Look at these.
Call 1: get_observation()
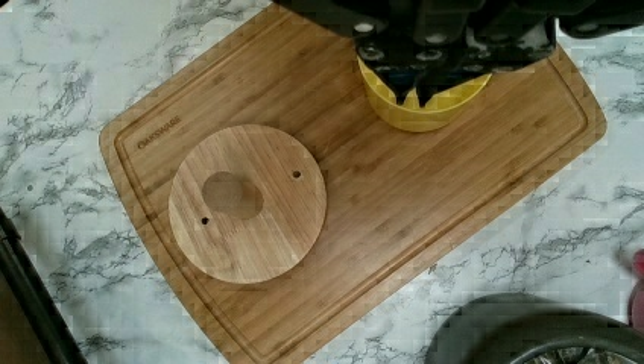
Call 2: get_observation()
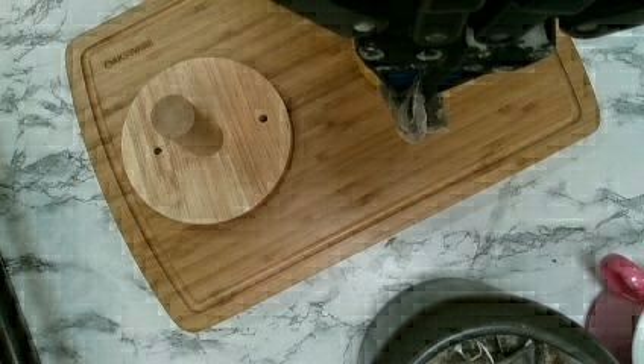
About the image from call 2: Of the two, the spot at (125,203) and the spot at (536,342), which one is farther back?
The spot at (125,203) is further away.

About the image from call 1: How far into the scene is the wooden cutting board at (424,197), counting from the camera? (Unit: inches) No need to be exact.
About 17 inches from the camera.

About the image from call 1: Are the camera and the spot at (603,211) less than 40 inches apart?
yes

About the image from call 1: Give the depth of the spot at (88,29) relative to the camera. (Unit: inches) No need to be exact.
Estimated at 20 inches.

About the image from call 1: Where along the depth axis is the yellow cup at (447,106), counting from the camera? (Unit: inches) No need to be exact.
I'd say 15 inches.

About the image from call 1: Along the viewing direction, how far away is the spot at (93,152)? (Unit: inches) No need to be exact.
19 inches from the camera.

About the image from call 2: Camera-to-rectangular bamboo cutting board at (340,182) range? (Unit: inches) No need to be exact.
Close to 16 inches.

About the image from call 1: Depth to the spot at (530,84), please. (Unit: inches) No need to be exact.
17 inches from the camera.

